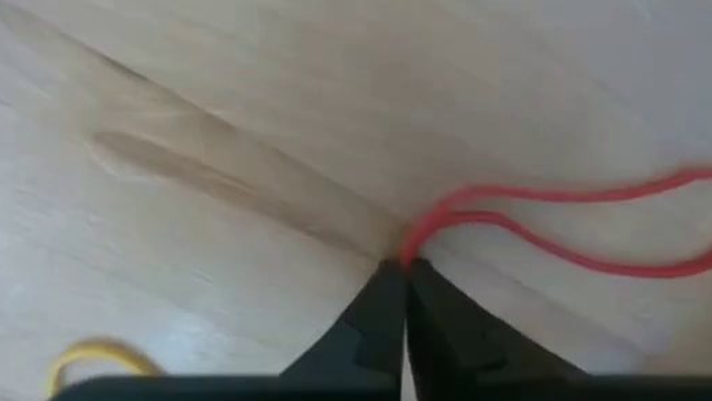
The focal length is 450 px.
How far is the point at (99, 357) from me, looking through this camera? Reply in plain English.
From the lens, the point at (99, 357) is about 0.105 m away.

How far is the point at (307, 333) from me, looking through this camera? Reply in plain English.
From the lens, the point at (307, 333) is about 0.104 m away.

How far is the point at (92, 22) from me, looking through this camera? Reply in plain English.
From the lens, the point at (92, 22) is about 0.078 m away.

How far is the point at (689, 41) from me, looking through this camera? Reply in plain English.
From the lens, the point at (689, 41) is about 0.082 m away.

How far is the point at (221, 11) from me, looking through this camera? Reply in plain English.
From the lens, the point at (221, 11) is about 0.078 m away.

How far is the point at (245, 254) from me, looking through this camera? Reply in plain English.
From the lens, the point at (245, 254) is about 0.096 m away.

